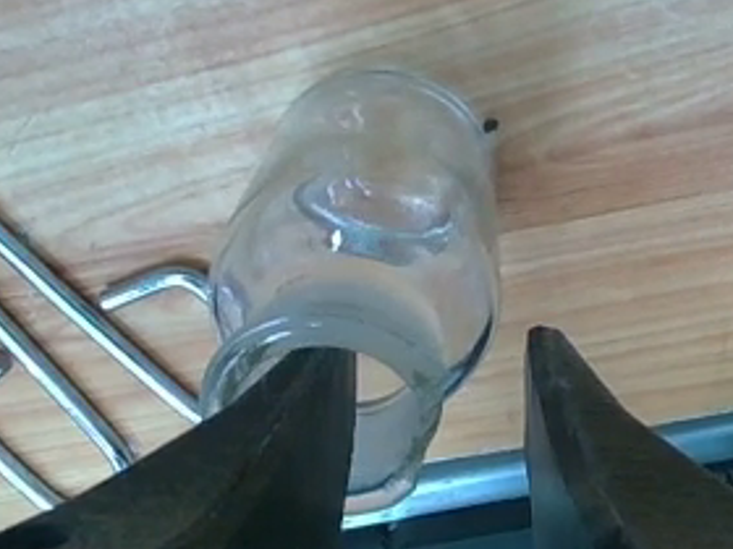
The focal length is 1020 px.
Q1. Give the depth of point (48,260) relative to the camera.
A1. About 9 in.

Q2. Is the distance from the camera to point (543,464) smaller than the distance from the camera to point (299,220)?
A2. Yes

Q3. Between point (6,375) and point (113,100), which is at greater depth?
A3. Point (6,375).

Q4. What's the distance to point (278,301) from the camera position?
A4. It's roughly 6 in from the lens.

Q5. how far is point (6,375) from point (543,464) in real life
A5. I'd say 7 in.

